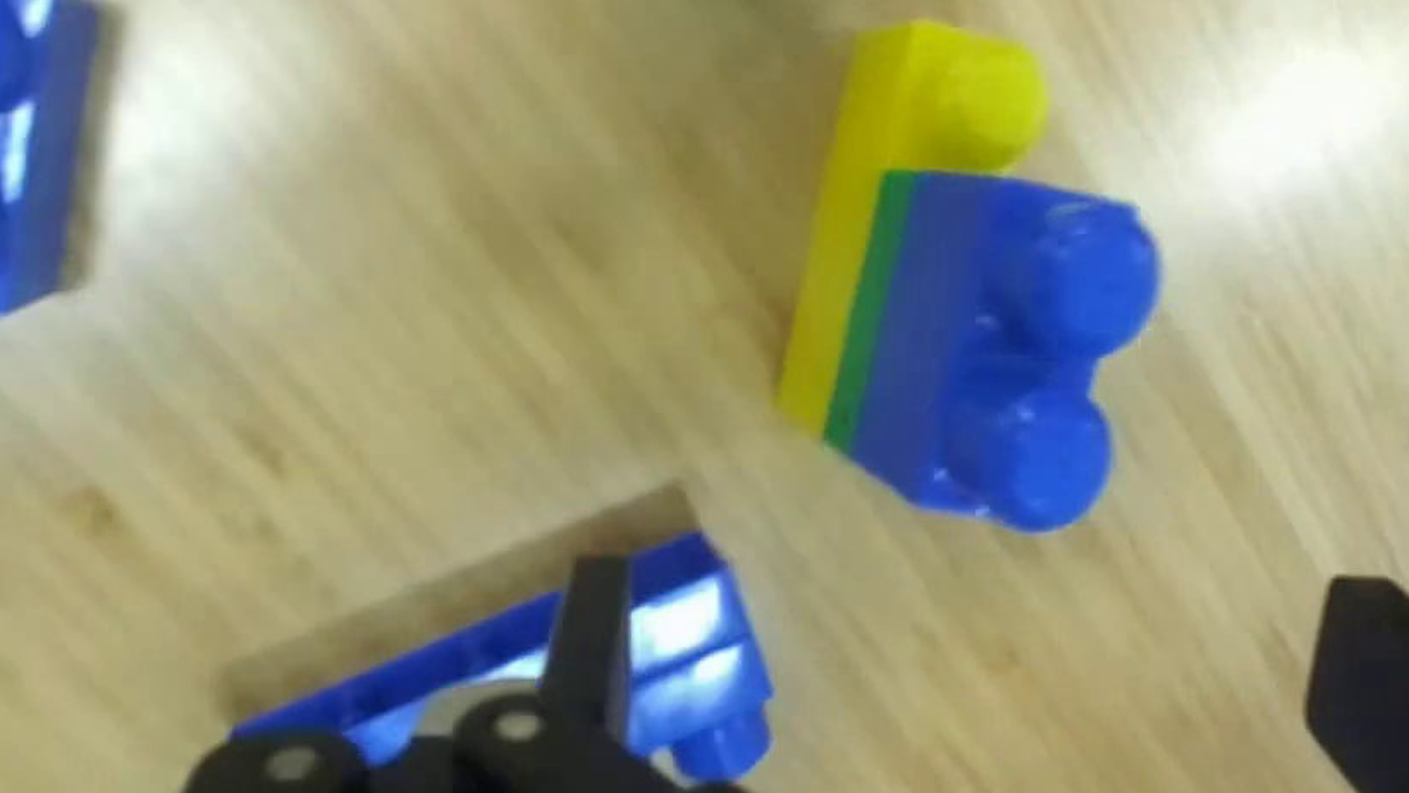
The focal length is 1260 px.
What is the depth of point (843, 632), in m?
0.346
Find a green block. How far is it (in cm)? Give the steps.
Position in the image: (888, 224)
Endpoints: (836, 448), (901, 173)
Size in pixels = sqrt((901 - 836)**2 + (448 - 173)**2) = 283 px
Physical size ~ 6.1 cm
Depth = focal length * physical size / size in pixels = 1260 * 6.1 / 283 = 27.2 cm
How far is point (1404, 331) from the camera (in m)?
0.369
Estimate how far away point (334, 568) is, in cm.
30.7
